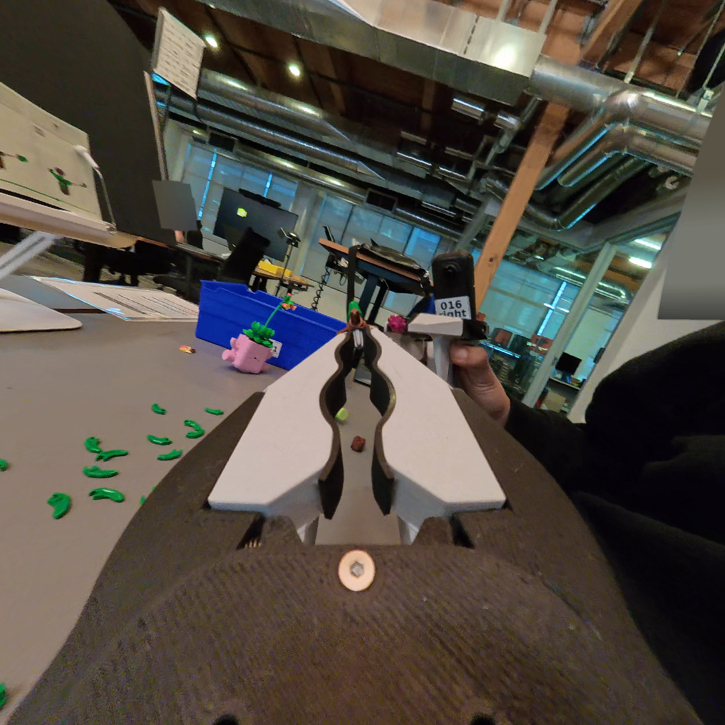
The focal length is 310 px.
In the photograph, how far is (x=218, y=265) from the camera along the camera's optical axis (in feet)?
8.907

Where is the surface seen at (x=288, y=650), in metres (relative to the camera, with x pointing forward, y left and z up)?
(0.042, 0.010, -0.039)

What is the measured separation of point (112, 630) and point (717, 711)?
0.251 metres

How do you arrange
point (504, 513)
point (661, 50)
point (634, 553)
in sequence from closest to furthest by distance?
1. point (504, 513)
2. point (634, 553)
3. point (661, 50)

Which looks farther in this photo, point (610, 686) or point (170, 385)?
point (170, 385)

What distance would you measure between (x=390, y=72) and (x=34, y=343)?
4.506m

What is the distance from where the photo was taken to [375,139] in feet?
14.456

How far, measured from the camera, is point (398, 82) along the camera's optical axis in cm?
351.3

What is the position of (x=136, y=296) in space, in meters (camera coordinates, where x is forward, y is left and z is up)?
(0.669, 0.493, 0.143)

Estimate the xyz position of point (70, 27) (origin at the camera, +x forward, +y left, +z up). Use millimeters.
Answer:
(355, 339, 389)

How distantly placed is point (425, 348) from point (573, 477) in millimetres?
199

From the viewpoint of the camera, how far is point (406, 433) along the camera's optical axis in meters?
0.081

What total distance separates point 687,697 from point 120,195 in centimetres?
67.6

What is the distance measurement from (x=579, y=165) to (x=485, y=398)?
322.4 cm

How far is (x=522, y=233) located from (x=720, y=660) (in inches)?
229.82

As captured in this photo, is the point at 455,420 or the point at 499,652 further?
the point at 455,420

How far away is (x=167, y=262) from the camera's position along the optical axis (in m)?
2.430

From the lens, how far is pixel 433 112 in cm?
363.5

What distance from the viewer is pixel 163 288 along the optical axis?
10.540ft

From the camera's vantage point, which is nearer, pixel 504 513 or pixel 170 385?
pixel 504 513

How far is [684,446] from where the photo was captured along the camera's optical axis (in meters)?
0.225

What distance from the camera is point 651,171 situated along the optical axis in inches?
102.65

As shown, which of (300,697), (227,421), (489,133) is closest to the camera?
(300,697)
